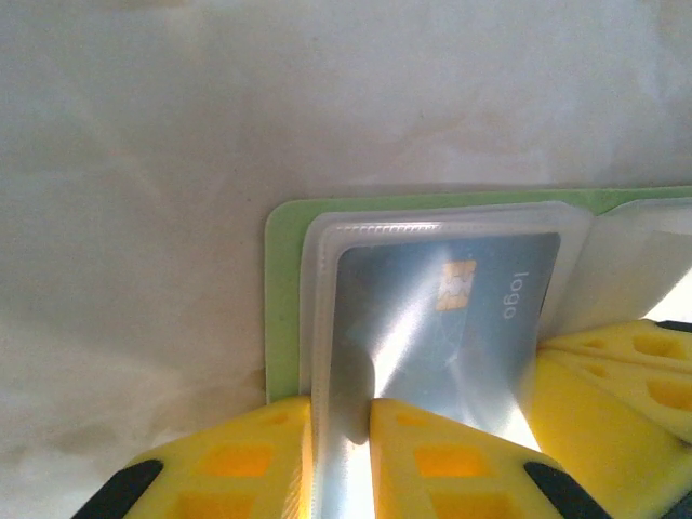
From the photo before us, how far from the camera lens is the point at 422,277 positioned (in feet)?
0.287

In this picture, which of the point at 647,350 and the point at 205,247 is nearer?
the point at 205,247

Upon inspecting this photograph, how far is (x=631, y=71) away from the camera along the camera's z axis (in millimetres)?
91

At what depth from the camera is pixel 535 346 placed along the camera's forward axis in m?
0.108

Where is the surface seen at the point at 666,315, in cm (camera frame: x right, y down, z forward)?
(9.7, 1.5, 12.5)

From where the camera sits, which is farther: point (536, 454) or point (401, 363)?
point (401, 363)

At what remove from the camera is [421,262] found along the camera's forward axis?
0.282 feet

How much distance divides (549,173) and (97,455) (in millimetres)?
110

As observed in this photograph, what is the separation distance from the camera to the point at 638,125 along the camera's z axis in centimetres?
9.9

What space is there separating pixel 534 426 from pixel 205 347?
0.081 m

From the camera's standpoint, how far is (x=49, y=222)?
6.3cm

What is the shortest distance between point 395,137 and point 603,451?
0.075 metres

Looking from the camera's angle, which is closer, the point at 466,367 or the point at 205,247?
the point at 205,247

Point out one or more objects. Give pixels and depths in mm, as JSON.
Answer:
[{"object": "lime-green folding card holder", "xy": [283, 303], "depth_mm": 82}]

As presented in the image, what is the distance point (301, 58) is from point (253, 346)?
5.3 cm

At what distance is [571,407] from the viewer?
94 millimetres

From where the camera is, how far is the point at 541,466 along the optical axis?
0.205 ft

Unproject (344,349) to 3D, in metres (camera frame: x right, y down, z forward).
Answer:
(0.001, 0.018, 0.087)
